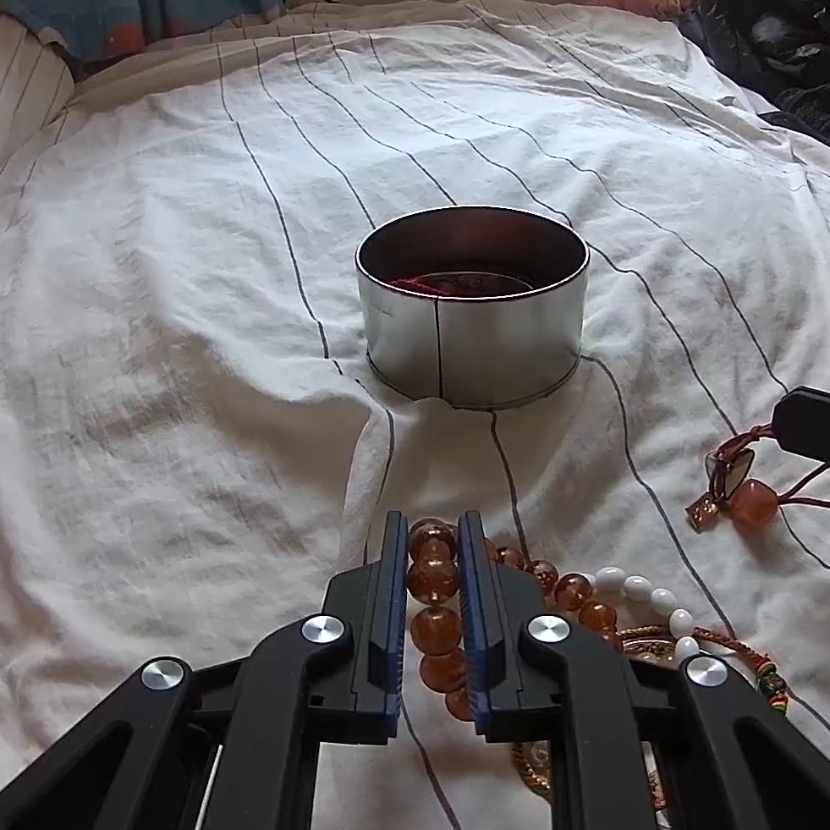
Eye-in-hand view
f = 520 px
Planning a pinch grasp on the jewelry-filled metal tin at (439, 317): how wide is it? Roughly is fine. Use a full sentence. The span of the jewelry-filled metal tin at (439, 317) from edge to edge is 86 millimetres.
Find the real distance, not the image one, between the jewelry-filled metal tin at (439, 317) and the sheet at (120, 436). Roughly is fine. Use a full sentence. The distance separating the jewelry-filled metal tin at (439, 317) and the sheet at (120, 436) is roughly 129 millimetres.
